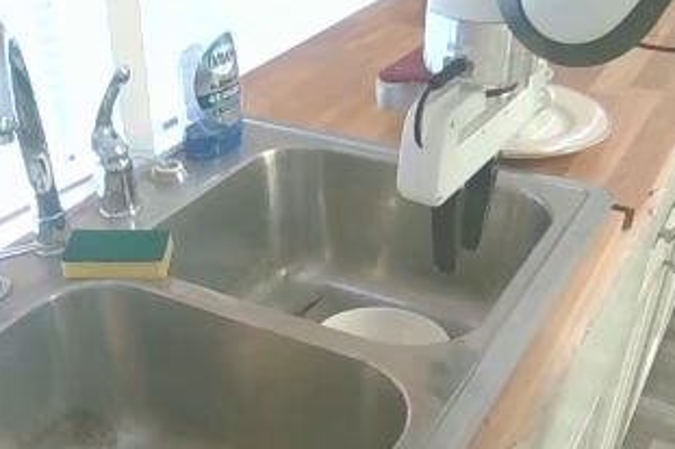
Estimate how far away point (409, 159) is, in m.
0.633
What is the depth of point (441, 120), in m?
0.610
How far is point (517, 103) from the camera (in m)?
0.721
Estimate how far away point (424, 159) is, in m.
0.625
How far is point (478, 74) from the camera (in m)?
0.633
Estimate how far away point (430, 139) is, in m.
0.617
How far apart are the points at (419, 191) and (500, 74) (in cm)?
10.4
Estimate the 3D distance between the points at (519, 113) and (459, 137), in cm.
12.1
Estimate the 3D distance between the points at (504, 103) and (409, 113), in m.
0.122
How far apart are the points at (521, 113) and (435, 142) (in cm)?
16.3
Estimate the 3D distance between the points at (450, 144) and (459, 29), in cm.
8.3
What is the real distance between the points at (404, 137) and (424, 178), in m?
0.033
